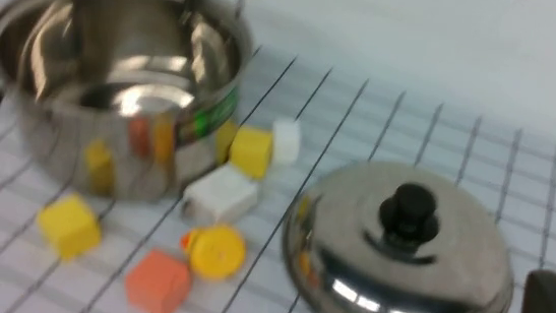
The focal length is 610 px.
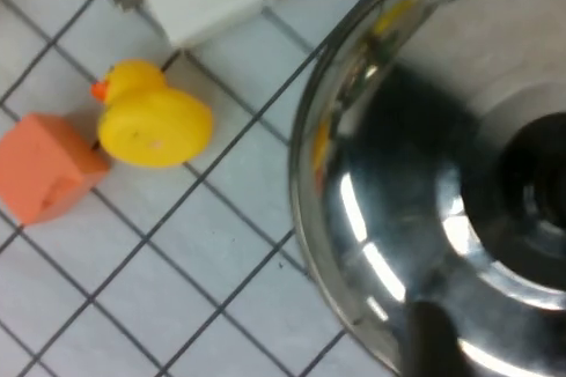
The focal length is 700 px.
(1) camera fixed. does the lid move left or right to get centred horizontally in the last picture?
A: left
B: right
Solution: A
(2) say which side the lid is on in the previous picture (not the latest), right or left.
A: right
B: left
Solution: A
